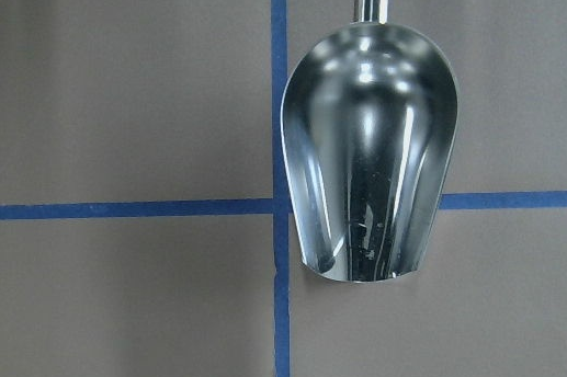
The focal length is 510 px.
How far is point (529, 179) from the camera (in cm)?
31.4
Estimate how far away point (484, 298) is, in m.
0.32
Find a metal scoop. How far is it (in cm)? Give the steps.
Location: (370, 99)
Edge pixels: (282, 135), (453, 135)
Size in pixels = 453 − 282 = 171 px
Real size ≈ 10.0 cm
Distance from the camera = focal length × real size / size in pixels = 510 × 10.0 / 171 = 29.8 cm
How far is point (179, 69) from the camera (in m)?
0.33
